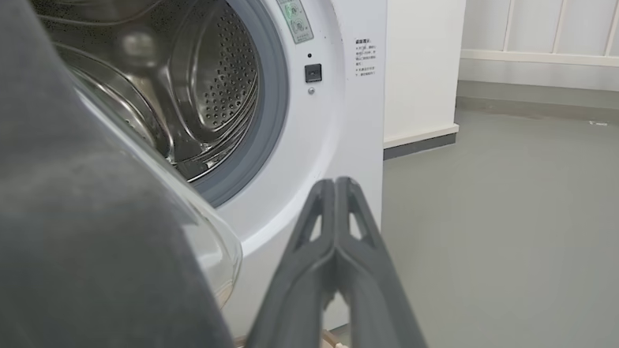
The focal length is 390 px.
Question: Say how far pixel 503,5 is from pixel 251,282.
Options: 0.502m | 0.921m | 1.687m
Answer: 1.687m

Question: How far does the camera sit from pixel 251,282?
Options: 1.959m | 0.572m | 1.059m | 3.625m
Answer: 0.572m

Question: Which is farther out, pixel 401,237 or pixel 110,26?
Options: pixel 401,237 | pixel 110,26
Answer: pixel 401,237

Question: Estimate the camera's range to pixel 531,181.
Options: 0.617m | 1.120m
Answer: 1.120m

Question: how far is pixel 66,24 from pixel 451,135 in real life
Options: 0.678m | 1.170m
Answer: 1.170m

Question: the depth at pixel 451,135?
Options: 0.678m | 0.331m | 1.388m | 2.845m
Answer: 1.388m

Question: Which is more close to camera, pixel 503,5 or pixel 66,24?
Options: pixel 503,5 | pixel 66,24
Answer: pixel 66,24

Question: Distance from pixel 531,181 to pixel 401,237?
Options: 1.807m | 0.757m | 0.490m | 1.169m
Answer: 0.490m

